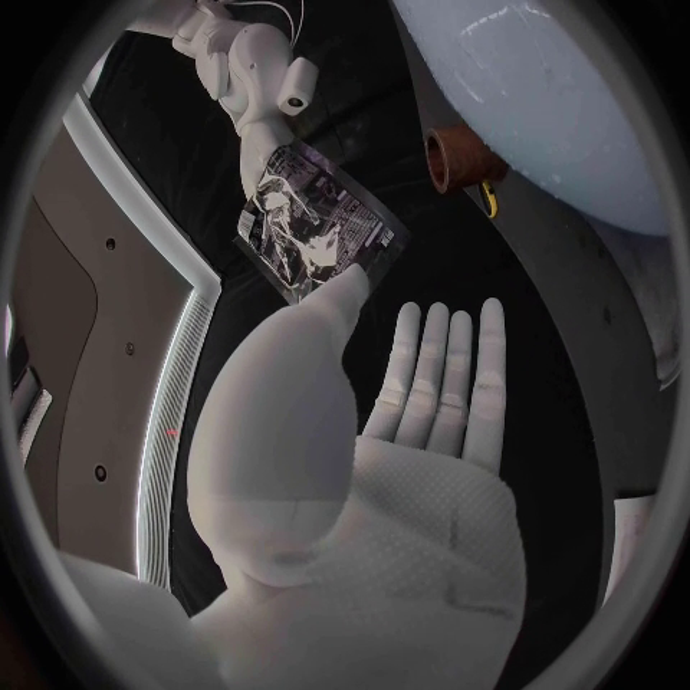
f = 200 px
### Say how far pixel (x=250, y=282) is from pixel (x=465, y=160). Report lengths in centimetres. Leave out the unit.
133.4

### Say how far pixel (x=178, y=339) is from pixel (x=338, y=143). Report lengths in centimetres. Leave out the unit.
141.6

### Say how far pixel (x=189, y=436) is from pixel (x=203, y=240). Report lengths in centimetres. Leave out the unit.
114.8

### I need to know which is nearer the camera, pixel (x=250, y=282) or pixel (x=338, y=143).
pixel (x=338, y=143)

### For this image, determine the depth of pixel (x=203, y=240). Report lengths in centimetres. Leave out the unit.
119.4

